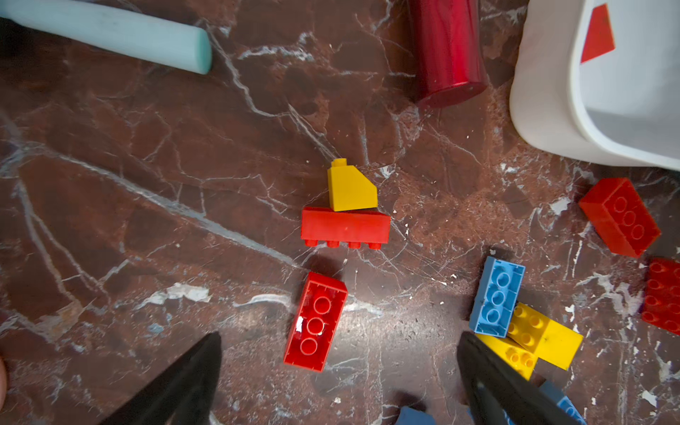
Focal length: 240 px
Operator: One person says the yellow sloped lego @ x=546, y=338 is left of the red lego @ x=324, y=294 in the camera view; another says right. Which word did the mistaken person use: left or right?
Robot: left
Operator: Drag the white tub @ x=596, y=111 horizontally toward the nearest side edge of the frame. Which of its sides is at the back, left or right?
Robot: left
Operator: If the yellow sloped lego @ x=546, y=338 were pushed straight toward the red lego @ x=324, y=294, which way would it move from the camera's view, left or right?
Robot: left
